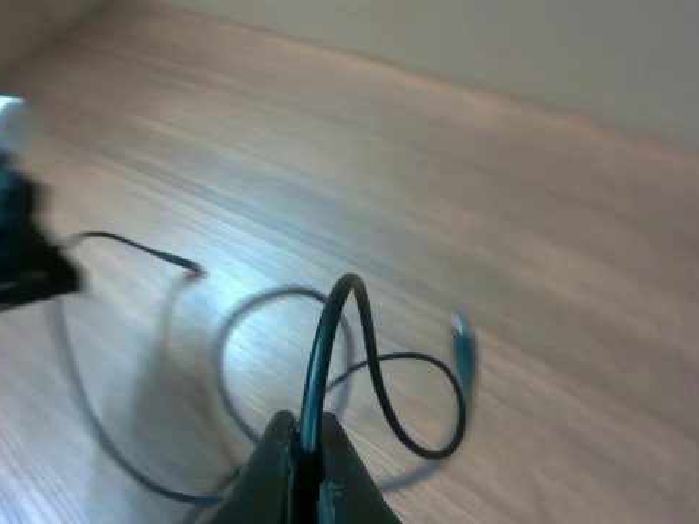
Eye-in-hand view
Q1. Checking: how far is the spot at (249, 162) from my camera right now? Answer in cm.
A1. It's roughly 47.8 centimetres from the lens.

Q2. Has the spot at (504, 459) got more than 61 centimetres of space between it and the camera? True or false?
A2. False.

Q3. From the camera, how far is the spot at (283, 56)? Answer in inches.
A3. Its depth is about 22.3 inches.

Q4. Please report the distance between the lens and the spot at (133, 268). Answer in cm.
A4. It's roughly 42.5 centimetres from the lens.

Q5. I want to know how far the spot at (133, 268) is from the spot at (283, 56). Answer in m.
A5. Somewhere around 0.317 metres.

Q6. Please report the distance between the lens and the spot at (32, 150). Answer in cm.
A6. About 54.1 centimetres.

